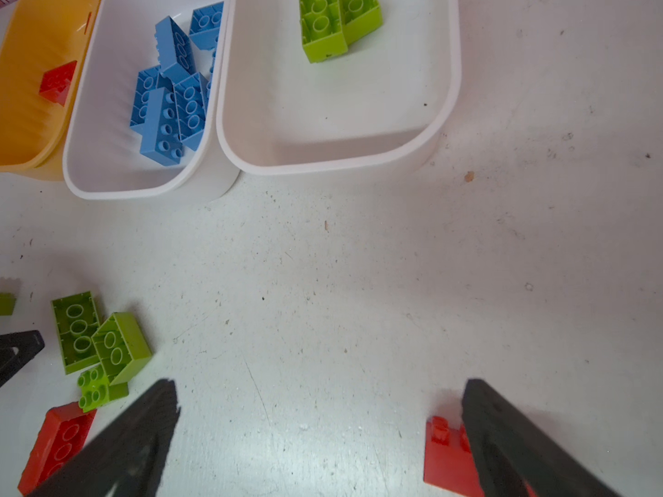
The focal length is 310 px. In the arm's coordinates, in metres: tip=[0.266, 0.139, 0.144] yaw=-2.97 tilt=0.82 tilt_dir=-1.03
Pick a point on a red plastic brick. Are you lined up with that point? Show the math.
Red plastic brick: at (68, 423)
Where the gripper would land if it went straight down: (381, 350)
Offset right in the image ≈ -0.271 m
Offset up in the image ≈ -0.062 m
Image right, in the arm's axes = (cos(yaw), sin(yaw)) = (cos(-2.97), sin(-2.97)) = (-0.985, -0.171)
Image up, in the arm's axes = (-sin(yaw), cos(yaw)) = (0.171, -0.985)
Move = offset right · image right + offset up · image up = -0.271 · (-0.985, -0.171) + (-0.062) · (0.171, -0.985) = (0.256, 0.107) m
Target = tip + move = (0.266, 0.139) + (0.256, 0.107) = (0.522, 0.246) m
Length of the move = √(0.256² + 0.107²) = 0.277 m
Lined up (within 0.02 m)? 0.277 ≥ 0.02, so no
